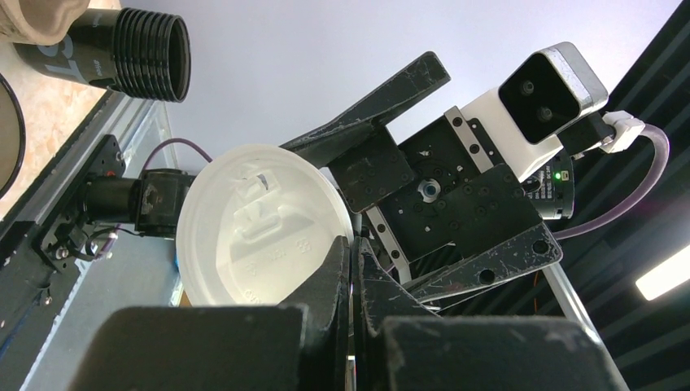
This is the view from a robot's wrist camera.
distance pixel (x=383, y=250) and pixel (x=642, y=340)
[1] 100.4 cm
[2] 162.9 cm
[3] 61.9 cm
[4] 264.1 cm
[4] 264.1 cm
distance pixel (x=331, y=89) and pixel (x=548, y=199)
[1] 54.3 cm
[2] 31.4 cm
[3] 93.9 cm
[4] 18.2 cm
[1] 54.3 cm
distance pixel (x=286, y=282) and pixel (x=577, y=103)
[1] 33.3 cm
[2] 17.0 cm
[2] 17.0 cm
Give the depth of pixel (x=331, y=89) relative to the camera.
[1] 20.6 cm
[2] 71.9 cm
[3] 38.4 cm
[2] 71.9 cm
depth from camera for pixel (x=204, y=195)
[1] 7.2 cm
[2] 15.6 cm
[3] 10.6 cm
[2] 15.6 cm
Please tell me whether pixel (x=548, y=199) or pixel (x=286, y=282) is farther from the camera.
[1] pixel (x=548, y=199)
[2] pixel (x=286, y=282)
[1] pixel (x=548, y=199)
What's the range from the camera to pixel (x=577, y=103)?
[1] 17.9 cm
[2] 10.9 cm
[1] 17.9 cm
